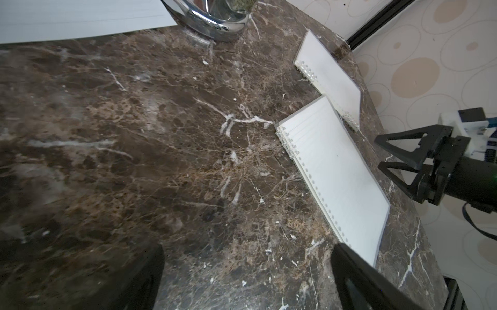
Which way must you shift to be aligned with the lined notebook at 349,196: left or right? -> right
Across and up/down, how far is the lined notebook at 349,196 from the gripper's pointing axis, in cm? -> right 18.0 and down 11.0
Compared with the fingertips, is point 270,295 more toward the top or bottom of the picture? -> bottom
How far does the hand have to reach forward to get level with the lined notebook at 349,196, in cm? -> 17.7
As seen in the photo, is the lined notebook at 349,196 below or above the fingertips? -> above
